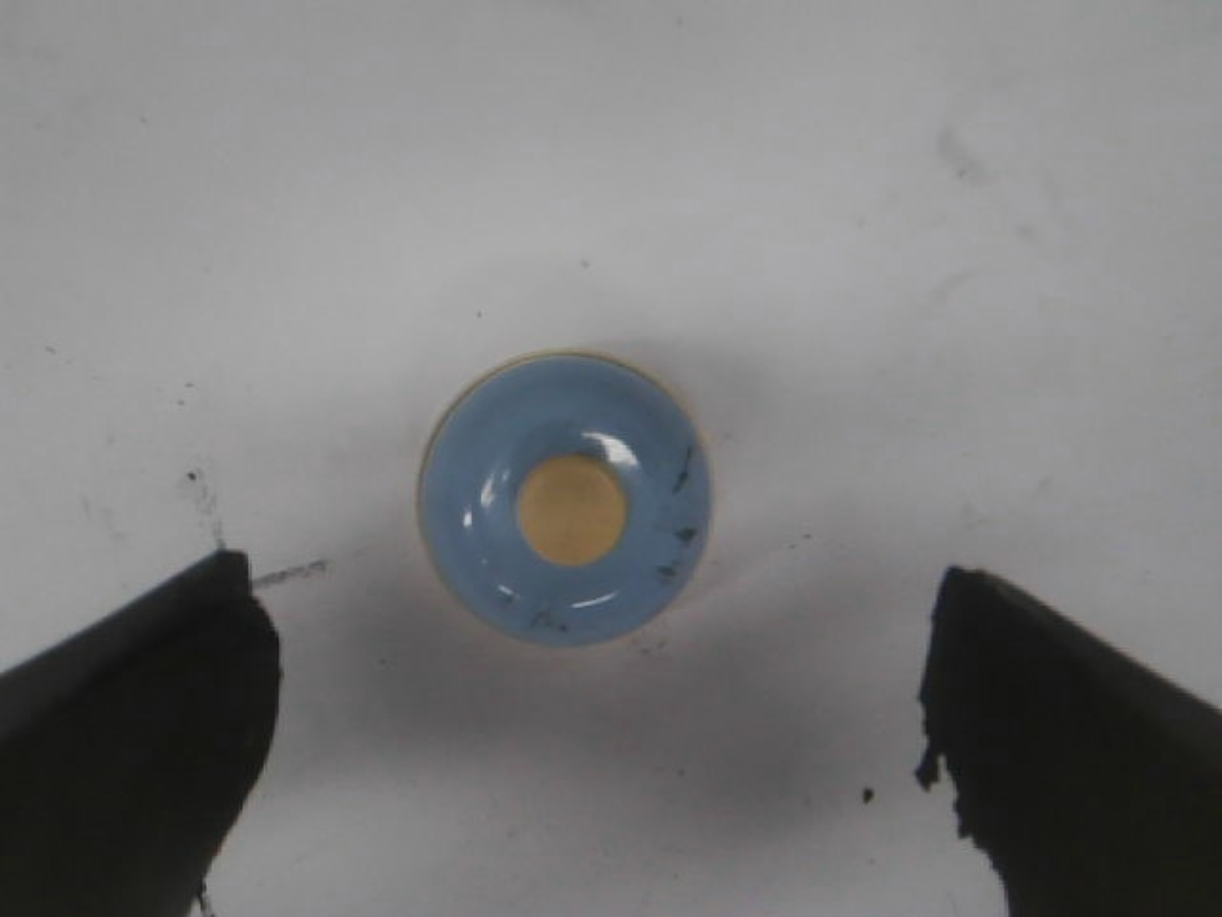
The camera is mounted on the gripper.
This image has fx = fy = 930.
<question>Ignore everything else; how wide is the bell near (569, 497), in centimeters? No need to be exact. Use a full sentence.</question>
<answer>The bell near (569, 497) has a width of 6 centimeters.</answer>
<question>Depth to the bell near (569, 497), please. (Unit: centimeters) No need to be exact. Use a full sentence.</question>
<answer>Relative to the camera, the bell near (569, 497) sits at a depth of 17 centimeters.</answer>
